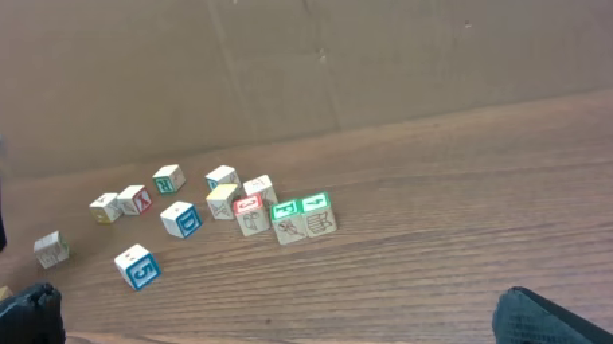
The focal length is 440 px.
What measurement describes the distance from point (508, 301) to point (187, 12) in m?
0.627

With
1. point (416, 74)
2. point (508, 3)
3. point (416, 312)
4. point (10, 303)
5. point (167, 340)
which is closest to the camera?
point (10, 303)

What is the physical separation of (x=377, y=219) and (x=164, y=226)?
273mm

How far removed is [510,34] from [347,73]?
208 millimetres

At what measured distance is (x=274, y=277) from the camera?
405 millimetres

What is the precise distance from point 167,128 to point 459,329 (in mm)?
588

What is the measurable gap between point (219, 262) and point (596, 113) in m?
0.443

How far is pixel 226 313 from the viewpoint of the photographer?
38.1 cm

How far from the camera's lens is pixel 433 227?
40.4 centimetres

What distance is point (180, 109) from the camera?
0.716m

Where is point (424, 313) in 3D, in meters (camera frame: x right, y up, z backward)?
(0.085, -0.102, -0.324)

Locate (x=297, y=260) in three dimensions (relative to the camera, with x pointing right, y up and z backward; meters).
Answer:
(-0.009, -0.083, -0.417)

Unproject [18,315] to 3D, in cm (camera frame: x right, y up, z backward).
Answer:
(-5.1, -2.5, -7.5)

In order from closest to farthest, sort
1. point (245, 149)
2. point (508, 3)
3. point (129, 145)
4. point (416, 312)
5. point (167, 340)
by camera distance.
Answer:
point (416, 312), point (167, 340), point (508, 3), point (245, 149), point (129, 145)

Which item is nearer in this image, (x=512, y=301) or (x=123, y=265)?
(x=512, y=301)

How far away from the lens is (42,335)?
8.2 cm

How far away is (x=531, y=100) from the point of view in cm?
56.3

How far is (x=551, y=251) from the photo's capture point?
341 millimetres

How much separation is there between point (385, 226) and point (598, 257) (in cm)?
17.0

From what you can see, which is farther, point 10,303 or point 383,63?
point 383,63

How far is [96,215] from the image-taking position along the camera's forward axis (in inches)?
23.70

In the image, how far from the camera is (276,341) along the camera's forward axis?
339mm

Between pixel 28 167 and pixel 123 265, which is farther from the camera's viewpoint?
pixel 28 167
